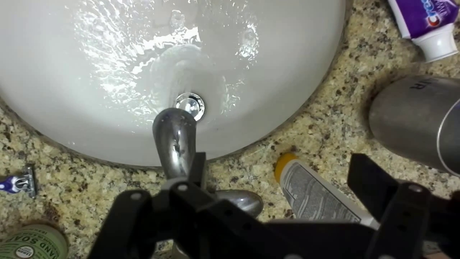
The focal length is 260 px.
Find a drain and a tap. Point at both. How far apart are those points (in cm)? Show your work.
Drain: pixel (189, 101), depth ≈ 30.5 cm
Tap: pixel (174, 122), depth ≈ 23.6 cm
Gap in the image plane ≈ 2.7 cm
Depth gap = 30.5 - 23.6 = 6.9 cm
Distance = √(gap in the image plane² + depth gap²) = √(2.7² + 6.9²) = 7.4 cm
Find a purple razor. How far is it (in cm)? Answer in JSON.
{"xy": [16, 183], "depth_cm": 28.7}
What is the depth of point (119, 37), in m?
0.286
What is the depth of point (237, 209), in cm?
9.5
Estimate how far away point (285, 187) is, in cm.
27.8
